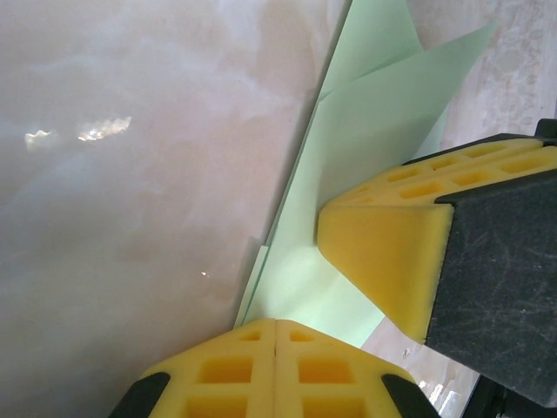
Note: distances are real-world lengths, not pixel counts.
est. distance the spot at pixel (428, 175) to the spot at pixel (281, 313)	5.8 cm
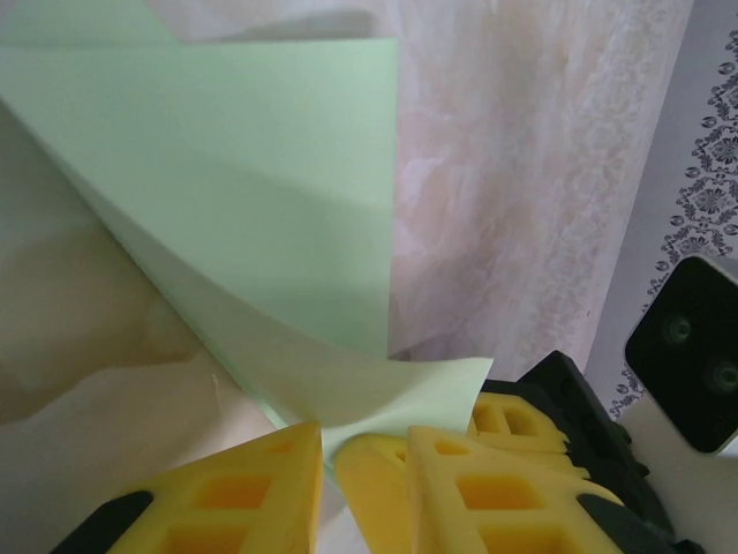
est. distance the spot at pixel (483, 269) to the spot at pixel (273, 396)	12.2 cm
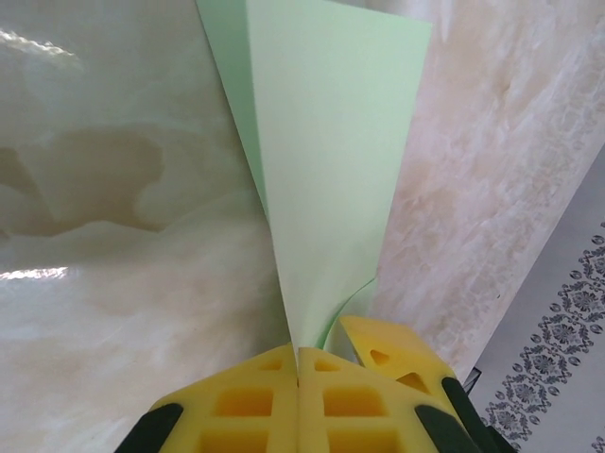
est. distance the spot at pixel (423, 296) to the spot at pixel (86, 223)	24.2 cm
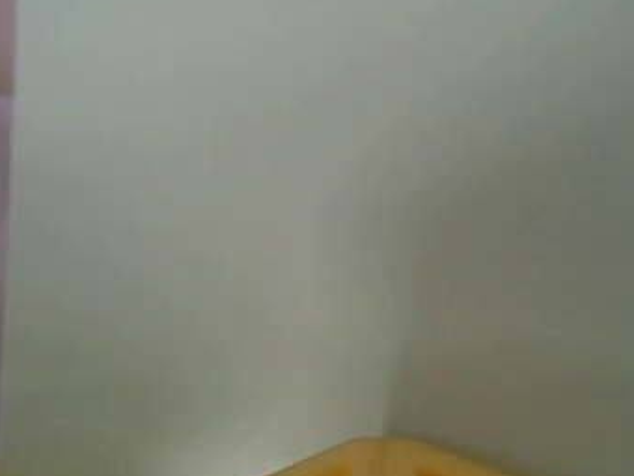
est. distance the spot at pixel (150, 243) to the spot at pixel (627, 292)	6.2 cm
